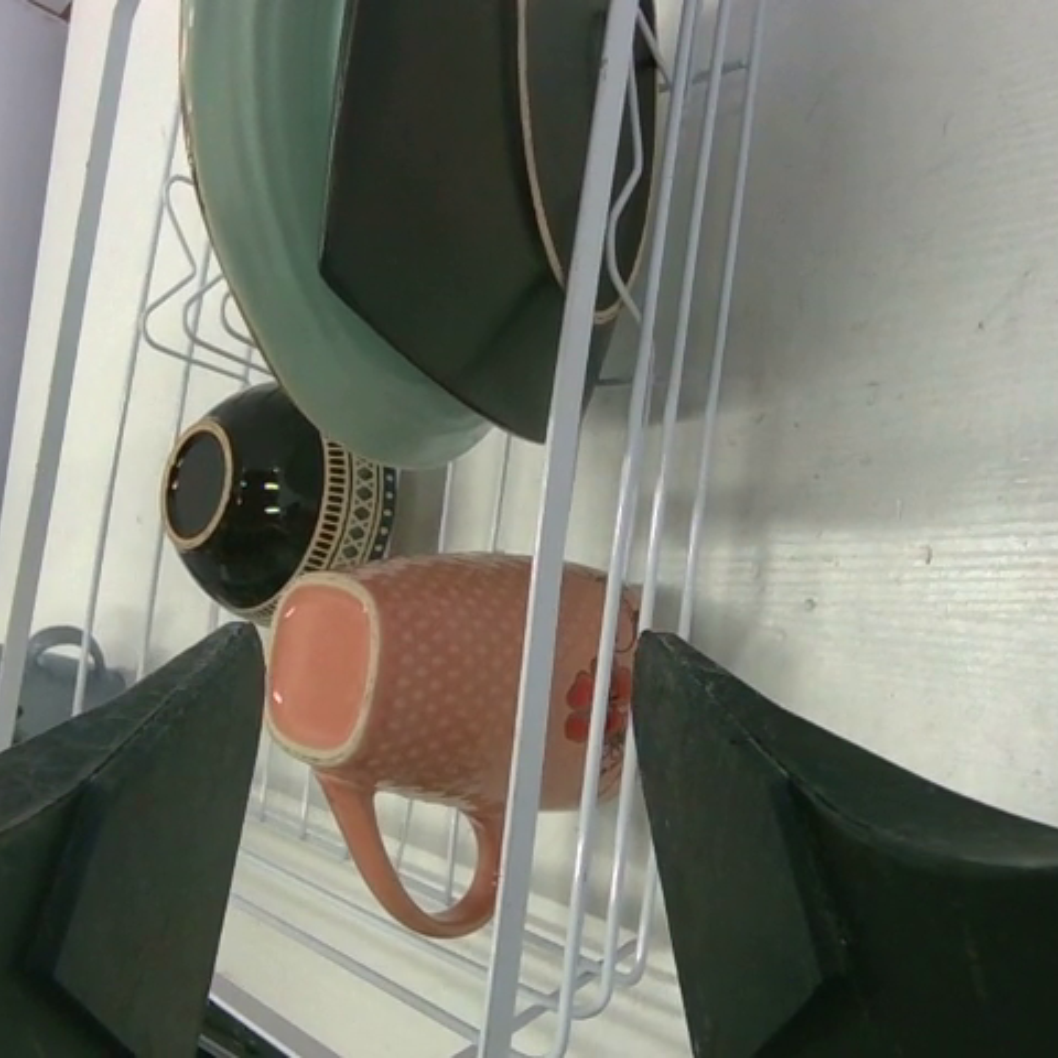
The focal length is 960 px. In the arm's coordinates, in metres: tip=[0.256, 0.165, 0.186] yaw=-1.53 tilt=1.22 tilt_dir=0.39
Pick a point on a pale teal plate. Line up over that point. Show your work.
Pale teal plate: pixel (261, 45)
Where the gripper would land: (886, 683)
Error right in the image: about -0.055 m
Error up in the image: about 0.135 m
Image right, in the arm's axes = (cos(yaw), sin(yaw)) = (cos(-1.53), sin(-1.53)) = (0.041, -0.999)
Image up, in the arm's axes = (-sin(yaw), cos(yaw)) = (0.999, 0.041)
Move = error right * image right + error up * image up = -0.055 * (0.041, -0.999) + 0.135 * (0.999, 0.041) = (0.133, 0.060) m
Target = tip + move = (0.256, 0.165) + (0.133, 0.060) = (0.389, 0.225) m
Distance to move = sqrt(0.133^2 + 0.060^2) = 0.146 m
Lined up to begin with (within 0.02 m)? 0.146 >= 0.02, so no
